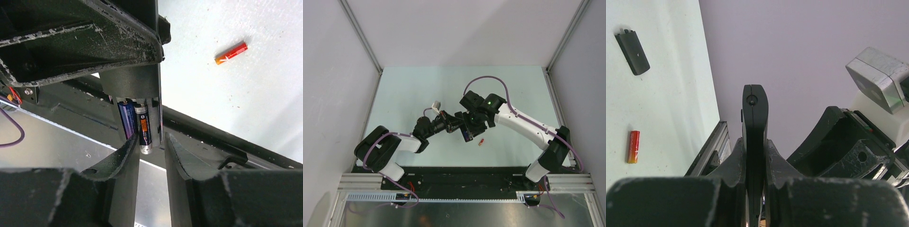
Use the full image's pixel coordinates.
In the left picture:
you're the gripper. is the red battery at x=231, y=52 less than 110 millimeters from your fingertips? True or false?
false
you're the gripper. is the blue battery at x=126, y=120 less than 40 millimeters from your fingertips? True or false?
true
How far do the fingertips need to slide left or right to match up with the dark battery at x=143, y=126?
It's 6 millimeters to the left.
Range to the dark battery at x=143, y=126?
Estimated at 140 millimeters.
